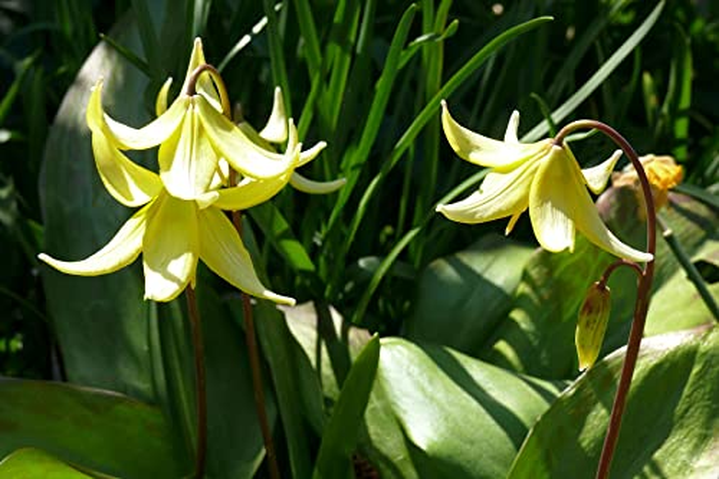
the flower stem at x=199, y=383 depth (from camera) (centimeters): 61.3
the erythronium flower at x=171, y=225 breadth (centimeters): 6.2
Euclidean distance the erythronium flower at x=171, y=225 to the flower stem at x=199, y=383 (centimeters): 10.6
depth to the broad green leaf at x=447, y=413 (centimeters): 63.5
